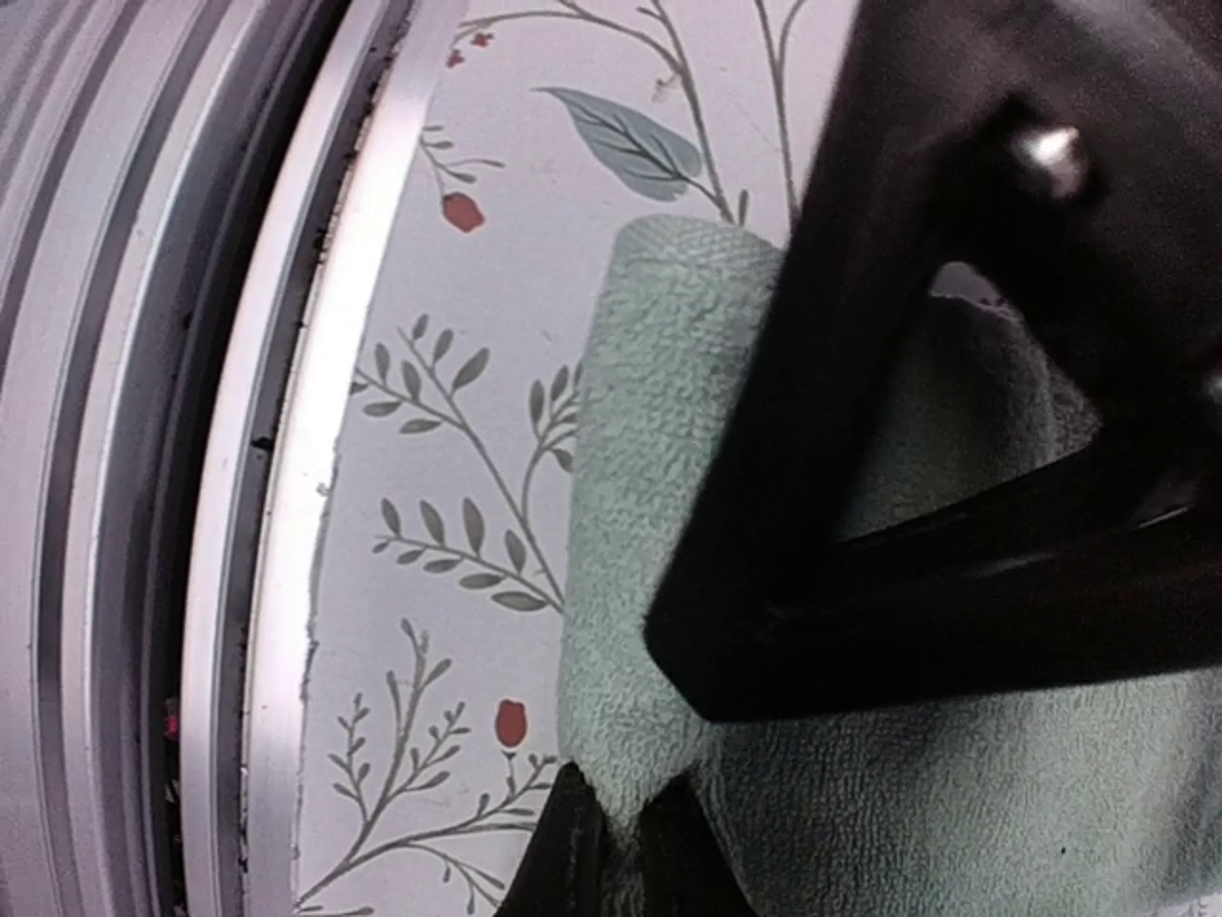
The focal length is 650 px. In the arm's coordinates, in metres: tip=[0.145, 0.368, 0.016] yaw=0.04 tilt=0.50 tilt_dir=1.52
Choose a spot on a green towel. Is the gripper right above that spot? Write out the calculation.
Green towel: at (1054, 803)
Where the gripper would land: (622, 787)
Error right in the picture ~ 0.093 m
Error up in the picture ~ -0.024 m
Picture right, in the arm's axes = (cos(yaw), sin(yaw)) = (cos(0.04), sin(0.04)) = (0.999, 0.040)
Picture up, in the arm's axes = (-sin(yaw), cos(yaw)) = (-0.040, 0.999)
Move = error right * picture right + error up * picture up = 0.093 * (0.999, 0.040) + (-0.024) * (-0.040, 0.999) = (0.094, -0.020) m
Target = tip + move = (0.145, 0.368) + (0.094, -0.020) = (0.239, 0.348) m
Distance to move = sqrt(0.094**2 + (-0.020)**2) = 0.096 m
Lined up (within 0.02 m)? 0.096 >= 0.02, so no
